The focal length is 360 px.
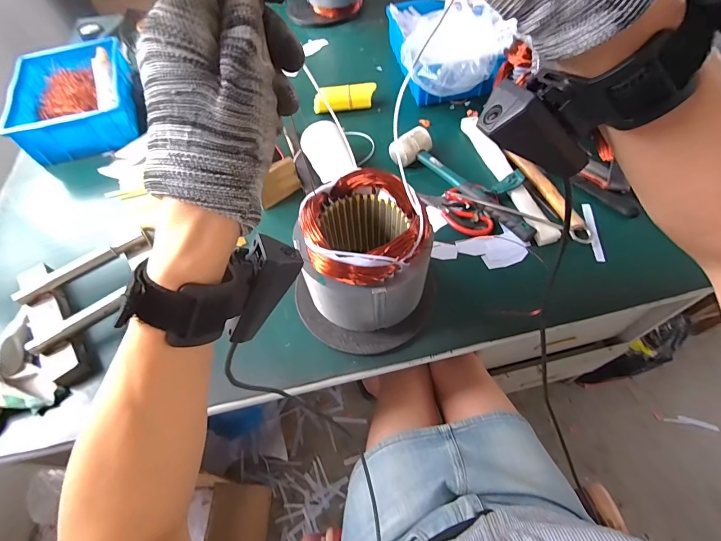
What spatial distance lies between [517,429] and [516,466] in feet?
0.195

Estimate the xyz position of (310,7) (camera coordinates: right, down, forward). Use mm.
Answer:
(-132, -707, 962)

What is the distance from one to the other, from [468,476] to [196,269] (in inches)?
19.79

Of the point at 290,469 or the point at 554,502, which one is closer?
the point at 554,502

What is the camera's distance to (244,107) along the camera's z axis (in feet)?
0.527

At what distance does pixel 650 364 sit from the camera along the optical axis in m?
0.908

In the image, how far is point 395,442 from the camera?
1.909 feet

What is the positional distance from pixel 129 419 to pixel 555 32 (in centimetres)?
27.7

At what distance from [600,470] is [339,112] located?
1.210 m

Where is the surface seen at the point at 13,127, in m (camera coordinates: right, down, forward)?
(-0.607, -0.251, 0.644)

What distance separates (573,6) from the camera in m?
0.142

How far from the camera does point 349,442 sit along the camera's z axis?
3.475 feet

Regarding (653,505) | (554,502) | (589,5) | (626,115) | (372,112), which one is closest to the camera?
(589,5)

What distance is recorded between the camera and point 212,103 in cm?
15.5

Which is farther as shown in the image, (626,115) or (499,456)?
(499,456)

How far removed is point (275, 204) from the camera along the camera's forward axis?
61.6cm

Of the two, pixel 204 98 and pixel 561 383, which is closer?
pixel 204 98

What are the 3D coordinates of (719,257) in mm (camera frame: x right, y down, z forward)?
(230, -9, 225)

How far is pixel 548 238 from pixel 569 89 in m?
0.406

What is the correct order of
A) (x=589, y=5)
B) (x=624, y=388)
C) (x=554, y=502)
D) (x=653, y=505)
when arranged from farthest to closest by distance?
(x=624, y=388), (x=653, y=505), (x=554, y=502), (x=589, y=5)

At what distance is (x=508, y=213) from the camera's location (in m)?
0.551

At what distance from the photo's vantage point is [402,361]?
477mm

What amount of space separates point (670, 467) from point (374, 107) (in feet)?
4.070
